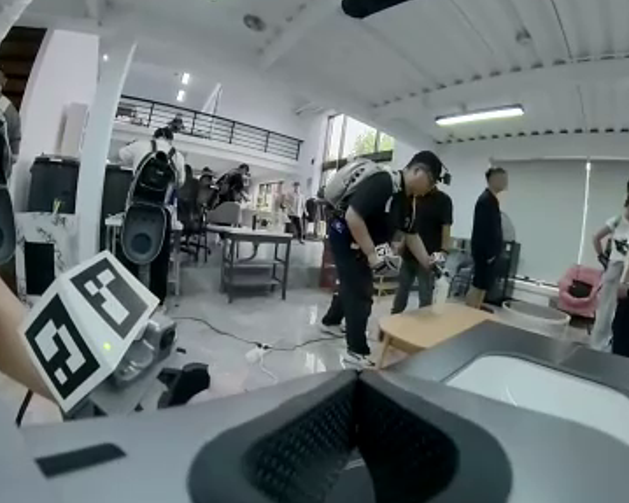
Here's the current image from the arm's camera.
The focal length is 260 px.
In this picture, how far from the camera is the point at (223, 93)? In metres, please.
6.13 metres
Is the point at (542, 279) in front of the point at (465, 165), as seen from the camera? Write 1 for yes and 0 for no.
1
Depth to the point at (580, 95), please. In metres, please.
1.77 metres
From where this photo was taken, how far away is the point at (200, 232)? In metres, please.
3.39 metres
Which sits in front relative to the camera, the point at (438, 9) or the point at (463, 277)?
The point at (438, 9)
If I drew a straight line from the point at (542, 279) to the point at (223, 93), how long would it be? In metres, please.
7.93 metres
